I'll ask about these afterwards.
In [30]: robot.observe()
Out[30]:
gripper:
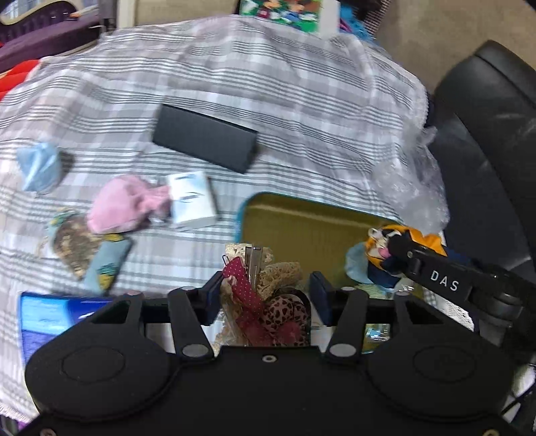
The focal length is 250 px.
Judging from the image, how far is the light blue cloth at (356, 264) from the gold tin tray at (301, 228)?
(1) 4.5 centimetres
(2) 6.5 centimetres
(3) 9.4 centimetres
(3) 9.4 centimetres
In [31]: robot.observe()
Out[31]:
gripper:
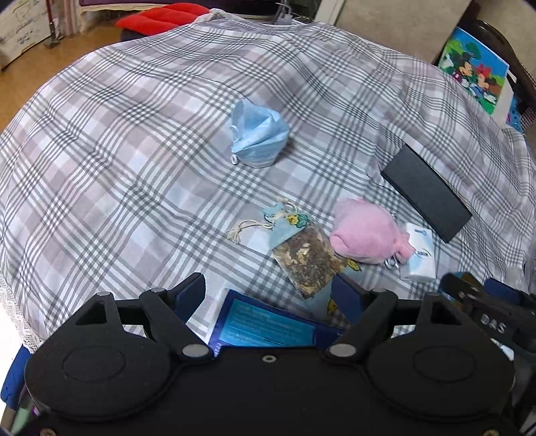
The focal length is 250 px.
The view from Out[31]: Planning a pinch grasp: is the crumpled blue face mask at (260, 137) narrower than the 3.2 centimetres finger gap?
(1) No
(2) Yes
(1) No
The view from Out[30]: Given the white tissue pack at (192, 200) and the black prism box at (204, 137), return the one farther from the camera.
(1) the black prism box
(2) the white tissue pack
(1) the black prism box
